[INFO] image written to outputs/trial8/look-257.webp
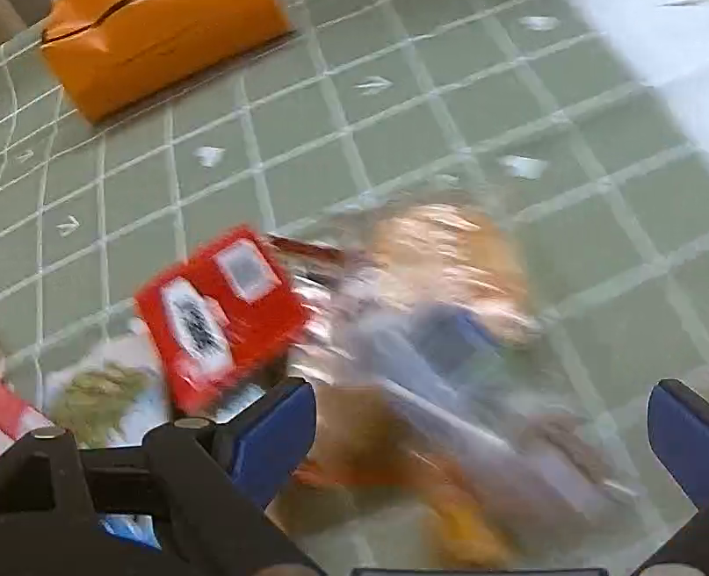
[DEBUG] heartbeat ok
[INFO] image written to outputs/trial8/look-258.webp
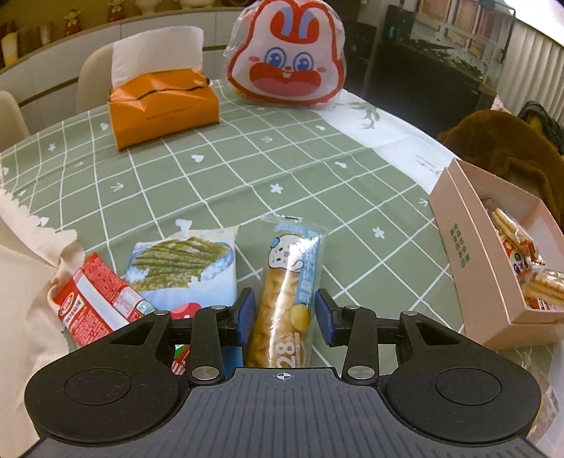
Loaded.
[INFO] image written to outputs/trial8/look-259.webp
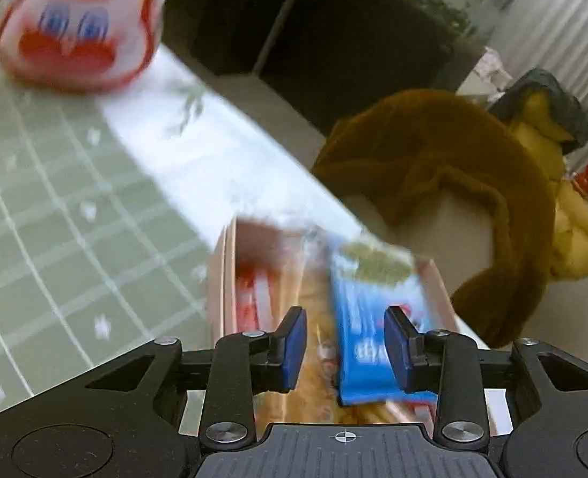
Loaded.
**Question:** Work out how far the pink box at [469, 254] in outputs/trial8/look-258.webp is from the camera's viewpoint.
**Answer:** Looks like 19.9 cm.

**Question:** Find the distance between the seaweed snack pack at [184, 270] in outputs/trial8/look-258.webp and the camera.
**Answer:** About 16.5 cm from the camera.

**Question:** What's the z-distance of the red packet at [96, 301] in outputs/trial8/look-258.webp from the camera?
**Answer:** Roughly 14.4 cm from the viewpoint.

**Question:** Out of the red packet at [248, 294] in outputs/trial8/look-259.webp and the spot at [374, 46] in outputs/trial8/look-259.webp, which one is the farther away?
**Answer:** I think the spot at [374, 46] in outputs/trial8/look-259.webp.

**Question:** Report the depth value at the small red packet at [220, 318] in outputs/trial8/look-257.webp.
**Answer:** 25.7 cm from the camera.

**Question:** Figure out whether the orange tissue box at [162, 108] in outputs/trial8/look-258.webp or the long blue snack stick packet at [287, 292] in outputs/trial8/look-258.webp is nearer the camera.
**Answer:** The long blue snack stick packet is closer to the camera.

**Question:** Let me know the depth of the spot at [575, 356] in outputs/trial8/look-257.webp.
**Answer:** Roughly 24.3 cm.

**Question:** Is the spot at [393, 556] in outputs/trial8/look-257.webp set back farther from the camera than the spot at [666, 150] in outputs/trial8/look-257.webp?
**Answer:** no

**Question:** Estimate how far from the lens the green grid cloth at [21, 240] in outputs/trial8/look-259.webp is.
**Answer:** Its depth is about 27.5 cm.

